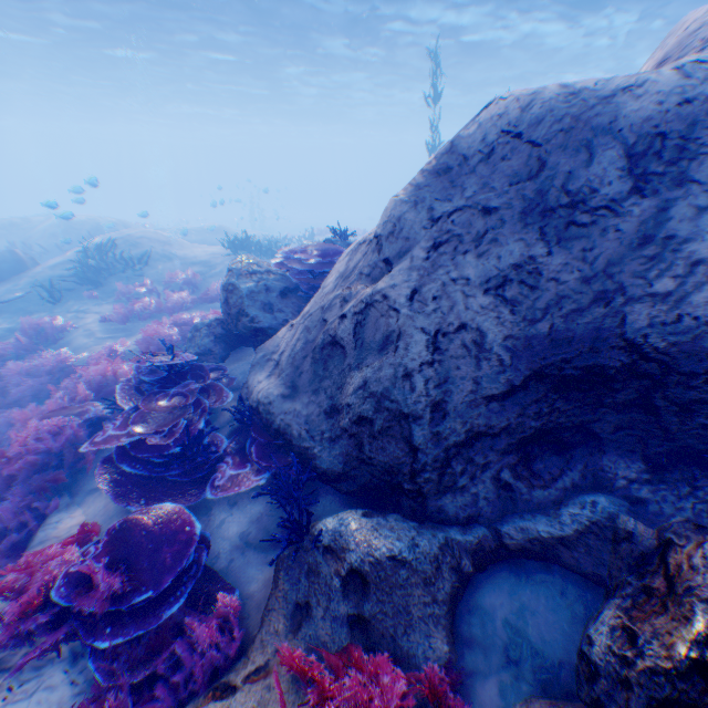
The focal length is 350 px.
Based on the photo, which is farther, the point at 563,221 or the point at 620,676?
the point at 563,221

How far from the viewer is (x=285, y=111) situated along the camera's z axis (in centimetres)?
4241

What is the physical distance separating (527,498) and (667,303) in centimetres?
217

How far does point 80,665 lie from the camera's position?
3.33 metres

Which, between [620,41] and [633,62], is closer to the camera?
[620,41]

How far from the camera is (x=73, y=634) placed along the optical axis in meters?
3.08

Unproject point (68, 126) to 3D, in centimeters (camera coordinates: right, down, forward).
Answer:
(-4743, -3771, 5872)

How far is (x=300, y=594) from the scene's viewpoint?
3244 millimetres

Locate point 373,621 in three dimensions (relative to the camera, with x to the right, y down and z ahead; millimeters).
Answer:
(163, 2255, 2988)

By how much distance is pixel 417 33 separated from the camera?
19.6 m

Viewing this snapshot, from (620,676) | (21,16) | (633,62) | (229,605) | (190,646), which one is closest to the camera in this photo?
(620,676)

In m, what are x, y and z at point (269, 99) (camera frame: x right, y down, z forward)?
(-8.64, -26.02, 36.12)

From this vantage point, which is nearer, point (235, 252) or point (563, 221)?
point (563, 221)

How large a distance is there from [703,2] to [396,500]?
85.1ft

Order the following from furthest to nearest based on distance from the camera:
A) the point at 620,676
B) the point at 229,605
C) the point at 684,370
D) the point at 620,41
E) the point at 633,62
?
1. the point at 633,62
2. the point at 620,41
3. the point at 229,605
4. the point at 684,370
5. the point at 620,676

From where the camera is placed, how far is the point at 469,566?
3279mm

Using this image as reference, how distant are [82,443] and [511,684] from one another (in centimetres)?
647

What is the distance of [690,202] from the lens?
10.2ft

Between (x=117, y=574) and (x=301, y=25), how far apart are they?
2507cm

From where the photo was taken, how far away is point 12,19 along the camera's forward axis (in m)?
18.7

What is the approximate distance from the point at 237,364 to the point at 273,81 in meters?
32.8

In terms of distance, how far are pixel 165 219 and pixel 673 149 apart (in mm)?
58180

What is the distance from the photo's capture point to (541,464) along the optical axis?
373 centimetres
